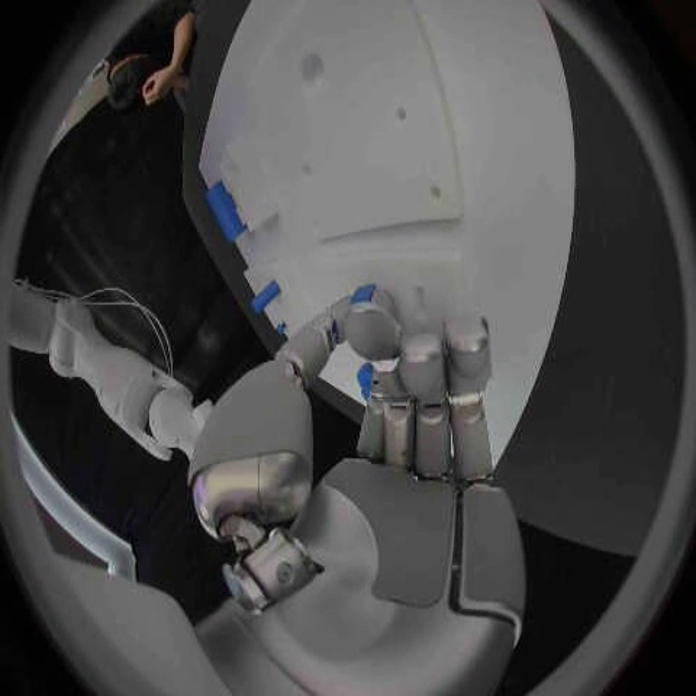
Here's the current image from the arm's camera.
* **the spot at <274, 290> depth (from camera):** 0.223 m
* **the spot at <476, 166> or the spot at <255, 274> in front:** the spot at <476, 166>
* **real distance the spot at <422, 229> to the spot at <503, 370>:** 0.091 m
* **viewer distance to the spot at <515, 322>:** 0.088 m
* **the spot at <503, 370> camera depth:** 0.110 m
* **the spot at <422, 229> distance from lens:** 0.097 m
